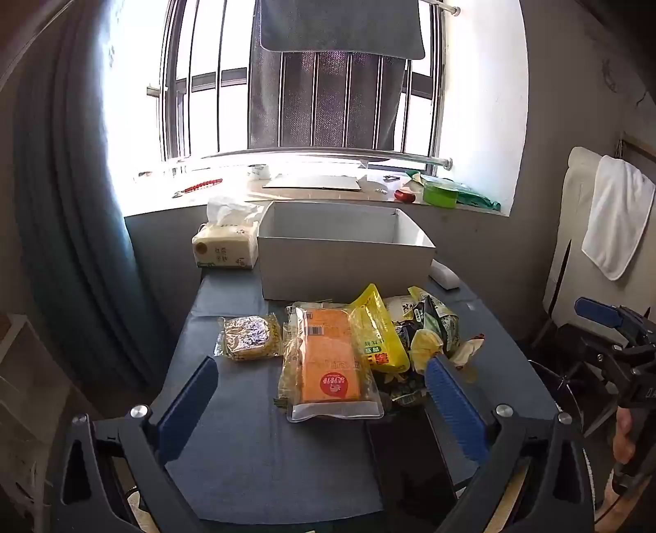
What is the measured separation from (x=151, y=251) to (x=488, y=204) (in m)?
1.048

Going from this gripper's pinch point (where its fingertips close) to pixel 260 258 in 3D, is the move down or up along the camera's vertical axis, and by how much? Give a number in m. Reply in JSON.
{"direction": "up", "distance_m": 0.075}

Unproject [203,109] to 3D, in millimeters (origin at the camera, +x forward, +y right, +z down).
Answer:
(742, -474, -695)

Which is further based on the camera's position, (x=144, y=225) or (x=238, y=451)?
(x=144, y=225)

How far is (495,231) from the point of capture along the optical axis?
0.664 meters

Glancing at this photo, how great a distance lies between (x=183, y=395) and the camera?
0.075m

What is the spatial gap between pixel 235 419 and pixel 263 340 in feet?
0.386

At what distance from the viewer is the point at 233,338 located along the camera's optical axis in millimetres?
335

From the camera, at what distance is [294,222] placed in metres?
0.558

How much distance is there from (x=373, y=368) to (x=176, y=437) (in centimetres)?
22.8

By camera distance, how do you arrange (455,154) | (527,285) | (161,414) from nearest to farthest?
(161,414) < (527,285) < (455,154)

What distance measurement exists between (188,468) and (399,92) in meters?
1.220

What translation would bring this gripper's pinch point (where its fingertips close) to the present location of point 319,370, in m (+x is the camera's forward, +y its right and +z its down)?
(0.103, -0.003, 0.048)

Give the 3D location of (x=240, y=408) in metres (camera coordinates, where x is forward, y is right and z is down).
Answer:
(0.261, -0.098, 0.148)

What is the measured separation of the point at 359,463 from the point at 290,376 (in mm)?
121

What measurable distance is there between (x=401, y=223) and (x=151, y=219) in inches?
24.12

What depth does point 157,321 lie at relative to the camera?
2.084 feet

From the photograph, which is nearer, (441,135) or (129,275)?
(129,275)

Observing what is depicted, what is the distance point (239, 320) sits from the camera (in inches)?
14.29

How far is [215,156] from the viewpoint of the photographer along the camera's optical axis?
845 millimetres

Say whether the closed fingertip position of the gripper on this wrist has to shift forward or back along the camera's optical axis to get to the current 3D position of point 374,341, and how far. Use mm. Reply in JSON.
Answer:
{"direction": "forward", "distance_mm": 148}

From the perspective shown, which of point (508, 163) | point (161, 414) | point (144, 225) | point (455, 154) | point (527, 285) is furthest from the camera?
point (455, 154)

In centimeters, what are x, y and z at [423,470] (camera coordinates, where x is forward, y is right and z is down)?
(19.3, 10.4, 19.3)

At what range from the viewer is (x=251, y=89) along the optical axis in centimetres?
72.1

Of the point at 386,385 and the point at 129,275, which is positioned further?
the point at 129,275

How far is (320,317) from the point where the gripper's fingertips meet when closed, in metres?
0.164

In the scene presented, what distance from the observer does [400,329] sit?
0.268 m
